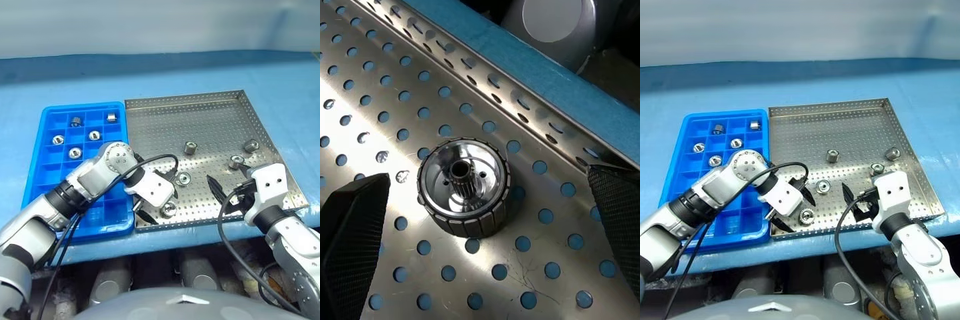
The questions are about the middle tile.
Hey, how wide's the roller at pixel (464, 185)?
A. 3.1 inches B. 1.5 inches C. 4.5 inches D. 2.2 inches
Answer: B. 1.5 inches
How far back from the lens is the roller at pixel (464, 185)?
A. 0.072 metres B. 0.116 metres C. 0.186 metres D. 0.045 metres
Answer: B. 0.116 metres
